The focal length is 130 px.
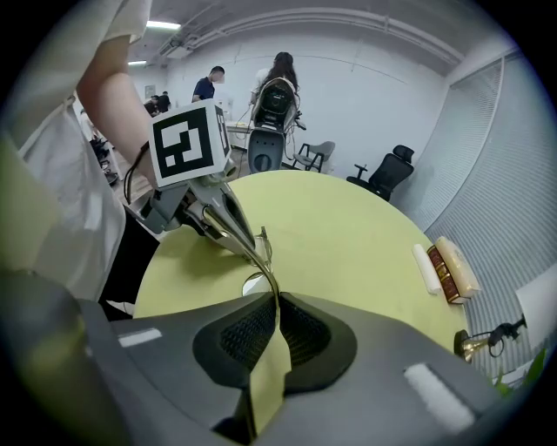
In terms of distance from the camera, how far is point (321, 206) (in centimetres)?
36.6

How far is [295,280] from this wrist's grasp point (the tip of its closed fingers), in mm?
98

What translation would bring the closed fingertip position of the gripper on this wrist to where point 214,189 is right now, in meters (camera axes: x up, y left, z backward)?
(0.093, 0.067, -0.034)

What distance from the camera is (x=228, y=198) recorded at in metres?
0.177

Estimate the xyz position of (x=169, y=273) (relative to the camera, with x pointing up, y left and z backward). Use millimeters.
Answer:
(-73, 161, -153)

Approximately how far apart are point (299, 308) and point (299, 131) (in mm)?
2707

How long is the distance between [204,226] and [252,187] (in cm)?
25.1

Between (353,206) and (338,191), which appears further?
(338,191)

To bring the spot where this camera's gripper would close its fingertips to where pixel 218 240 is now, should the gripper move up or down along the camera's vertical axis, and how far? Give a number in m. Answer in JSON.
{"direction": "up", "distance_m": 0.033}

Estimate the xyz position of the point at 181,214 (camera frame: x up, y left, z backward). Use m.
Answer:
(0.012, 0.122, -0.143)

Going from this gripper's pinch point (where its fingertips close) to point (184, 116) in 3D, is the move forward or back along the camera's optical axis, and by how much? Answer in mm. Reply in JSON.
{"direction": "back", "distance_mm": 36}

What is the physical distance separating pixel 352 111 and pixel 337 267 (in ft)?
7.997

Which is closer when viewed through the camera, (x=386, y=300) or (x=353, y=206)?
(x=386, y=300)

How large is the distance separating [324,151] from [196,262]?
2.084 metres

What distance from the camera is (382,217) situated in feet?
1.396

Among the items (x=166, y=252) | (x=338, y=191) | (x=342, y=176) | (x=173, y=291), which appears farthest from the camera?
(x=342, y=176)

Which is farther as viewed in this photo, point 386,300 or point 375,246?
point 375,246

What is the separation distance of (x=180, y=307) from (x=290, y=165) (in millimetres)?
2794

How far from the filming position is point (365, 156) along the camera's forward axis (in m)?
1.736

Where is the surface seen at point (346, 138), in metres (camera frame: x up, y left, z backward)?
(1.384, -1.109, -1.765)

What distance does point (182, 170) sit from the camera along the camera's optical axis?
3.51 inches

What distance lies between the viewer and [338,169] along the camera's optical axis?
211.6 cm

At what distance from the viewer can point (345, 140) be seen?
178.8 cm

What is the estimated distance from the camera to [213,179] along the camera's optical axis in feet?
0.407

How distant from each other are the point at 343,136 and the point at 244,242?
7.975 feet

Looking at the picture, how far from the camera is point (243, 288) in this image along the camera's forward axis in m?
0.169

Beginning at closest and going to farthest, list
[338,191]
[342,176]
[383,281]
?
[383,281]
[338,191]
[342,176]
